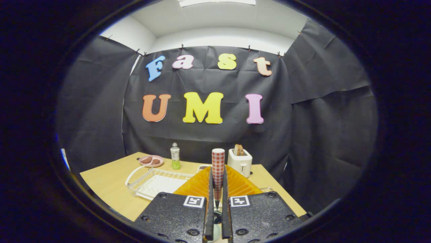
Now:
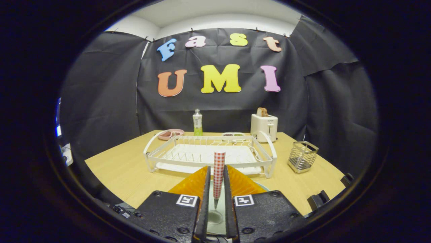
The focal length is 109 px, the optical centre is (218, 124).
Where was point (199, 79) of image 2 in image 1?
[182, 107]
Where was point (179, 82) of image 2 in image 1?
[162, 108]
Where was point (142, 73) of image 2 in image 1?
[130, 92]
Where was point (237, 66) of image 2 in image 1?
[221, 95]
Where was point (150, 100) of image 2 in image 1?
[135, 122]
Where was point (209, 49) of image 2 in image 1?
[195, 73]
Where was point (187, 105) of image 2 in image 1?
[168, 133]
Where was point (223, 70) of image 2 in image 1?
[206, 98]
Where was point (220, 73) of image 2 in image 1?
[202, 102]
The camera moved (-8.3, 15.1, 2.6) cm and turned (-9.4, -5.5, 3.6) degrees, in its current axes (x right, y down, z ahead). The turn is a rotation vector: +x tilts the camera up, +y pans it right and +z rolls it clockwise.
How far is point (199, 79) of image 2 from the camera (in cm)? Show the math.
Same point in image 1: (182, 107)
Lens distortion: too large to triangulate
Estimated depth: about 86.7 cm
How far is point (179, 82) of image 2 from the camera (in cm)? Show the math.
Same point in image 1: (162, 108)
Lens distortion: too large to triangulate
Estimated depth: about 86.8 cm
